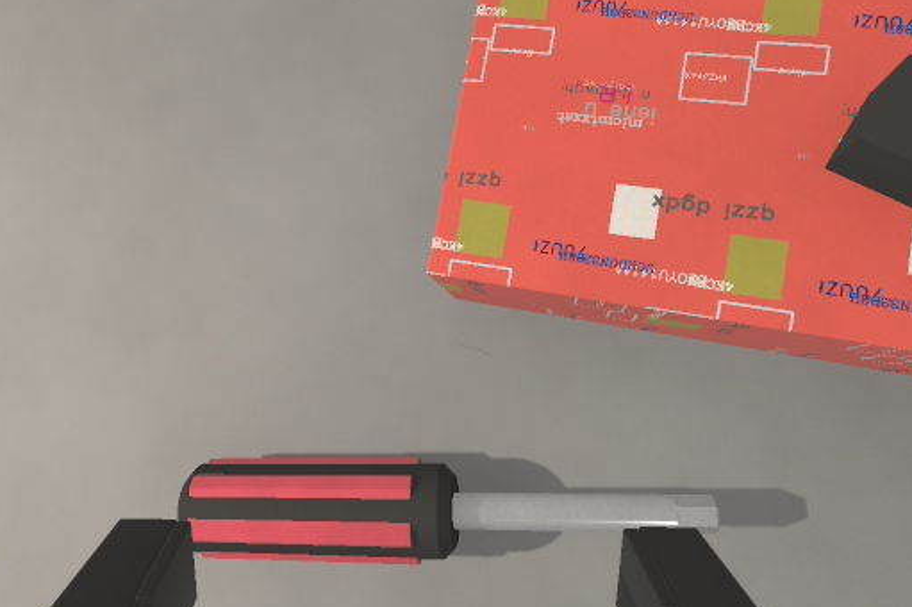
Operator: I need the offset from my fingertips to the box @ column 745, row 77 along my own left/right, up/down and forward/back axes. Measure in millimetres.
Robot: right: 75 / up: 69 / forward: 79
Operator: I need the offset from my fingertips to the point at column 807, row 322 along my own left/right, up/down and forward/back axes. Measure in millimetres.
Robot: right: 84 / up: 19 / forward: 55
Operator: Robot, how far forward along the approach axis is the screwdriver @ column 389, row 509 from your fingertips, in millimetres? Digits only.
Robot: 76
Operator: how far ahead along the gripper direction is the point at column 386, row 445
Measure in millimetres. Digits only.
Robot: 107
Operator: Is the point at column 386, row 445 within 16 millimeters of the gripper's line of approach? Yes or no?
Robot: No.
